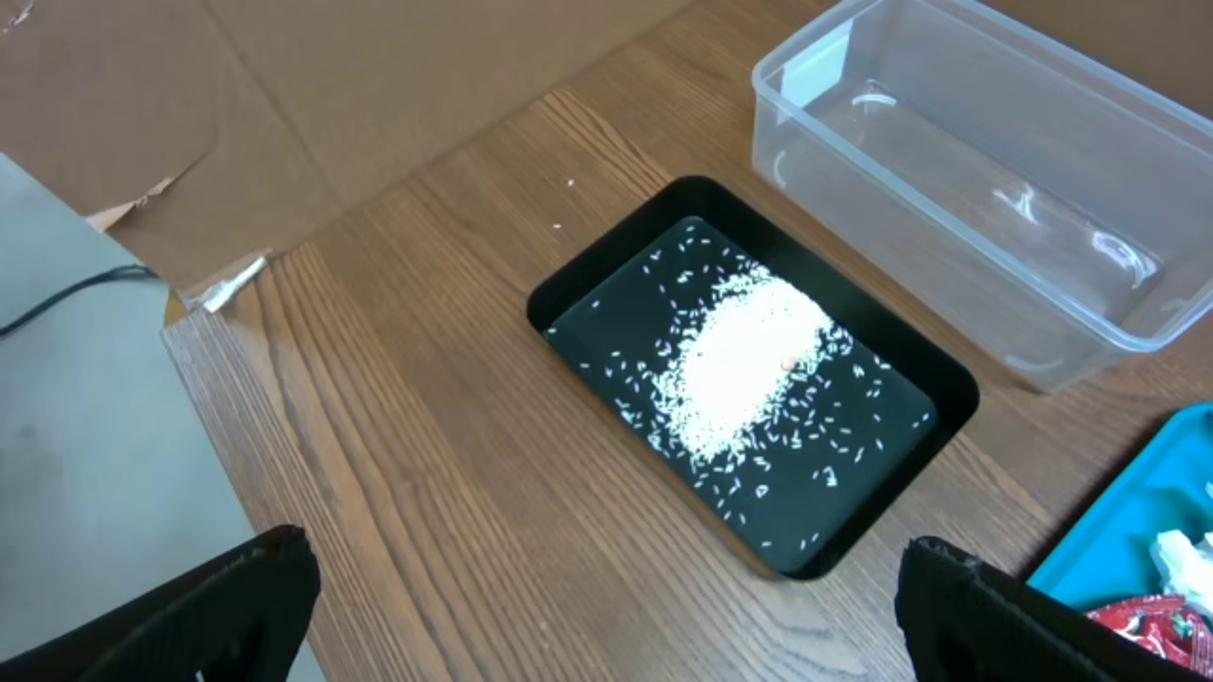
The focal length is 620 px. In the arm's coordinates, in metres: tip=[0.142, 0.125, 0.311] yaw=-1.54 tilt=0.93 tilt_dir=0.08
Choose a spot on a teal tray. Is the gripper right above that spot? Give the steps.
Teal tray: pixel (1096, 571)
Going straight down, the gripper lands at: (633, 631)
Offset right in the image ≈ 0.281 m
Offset up in the image ≈ 0.034 m
Image right, in the arm's axes = (cos(yaw), sin(yaw)) = (cos(-1.54), sin(-1.54)) = (0.031, -1.000)
Image up, in the arm's axes = (-sin(yaw), cos(yaw)) = (1.000, 0.031)
Move = offset right · image right + offset up · image up = 0.281 · (0.031, -1.000) + 0.034 · (1.000, 0.031) = (0.043, -0.280) m
Target = tip + move = (0.142, 0.125) + (0.043, -0.280) = (0.185, -0.155) m
Distance to move = √(0.043² + (-0.280)²) = 0.283 m
Lined up (within 0.02 m)? 0.283 ≥ 0.02, so no
